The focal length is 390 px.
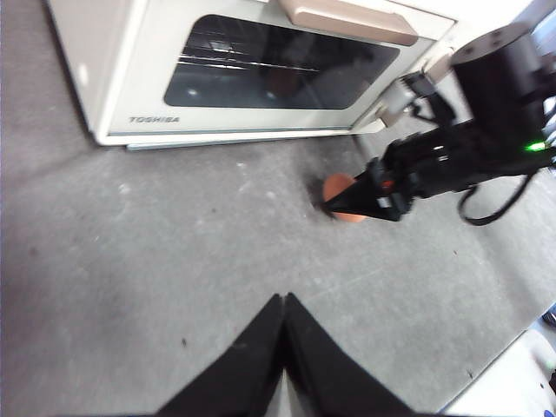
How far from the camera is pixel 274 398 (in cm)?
9.9

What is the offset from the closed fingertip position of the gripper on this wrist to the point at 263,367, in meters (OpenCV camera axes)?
(-0.005, 0.004, -0.039)

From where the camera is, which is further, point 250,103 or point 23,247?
point 250,103

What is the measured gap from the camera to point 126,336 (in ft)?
0.92

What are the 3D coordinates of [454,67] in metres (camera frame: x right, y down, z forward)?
(0.130, -0.108, 0.303)

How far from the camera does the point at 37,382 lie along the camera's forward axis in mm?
241

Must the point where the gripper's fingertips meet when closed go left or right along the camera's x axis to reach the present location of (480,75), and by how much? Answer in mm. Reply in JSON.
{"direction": "right", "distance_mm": 142}

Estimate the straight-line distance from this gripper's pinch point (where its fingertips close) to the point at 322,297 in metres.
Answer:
0.27

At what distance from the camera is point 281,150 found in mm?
464

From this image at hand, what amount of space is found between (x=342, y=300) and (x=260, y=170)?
0.16 metres

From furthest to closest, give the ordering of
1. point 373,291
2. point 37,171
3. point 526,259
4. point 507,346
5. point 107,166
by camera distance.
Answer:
1. point 526,259
2. point 507,346
3. point 373,291
4. point 107,166
5. point 37,171

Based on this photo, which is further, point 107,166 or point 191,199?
point 191,199

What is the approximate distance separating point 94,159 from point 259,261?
0.17 metres

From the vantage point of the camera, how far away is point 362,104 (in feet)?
1.51

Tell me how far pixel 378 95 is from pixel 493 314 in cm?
31.7

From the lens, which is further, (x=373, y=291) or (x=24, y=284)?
(x=373, y=291)

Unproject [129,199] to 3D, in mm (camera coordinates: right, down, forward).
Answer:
(-131, -8, 333)

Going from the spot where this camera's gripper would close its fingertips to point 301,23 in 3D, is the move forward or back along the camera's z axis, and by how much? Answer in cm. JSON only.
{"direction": "forward", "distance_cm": 12.8}

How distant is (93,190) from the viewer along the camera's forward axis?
321 mm

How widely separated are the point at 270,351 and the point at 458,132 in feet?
1.02

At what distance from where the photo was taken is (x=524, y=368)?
482mm

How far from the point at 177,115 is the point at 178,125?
13 mm

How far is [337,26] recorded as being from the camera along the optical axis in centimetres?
26.7

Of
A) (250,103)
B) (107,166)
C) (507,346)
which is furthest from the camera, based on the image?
(507,346)

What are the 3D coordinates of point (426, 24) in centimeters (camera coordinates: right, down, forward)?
(12.8, -16.6, 35.8)

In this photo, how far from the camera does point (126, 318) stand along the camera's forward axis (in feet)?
0.94

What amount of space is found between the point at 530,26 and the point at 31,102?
390 mm
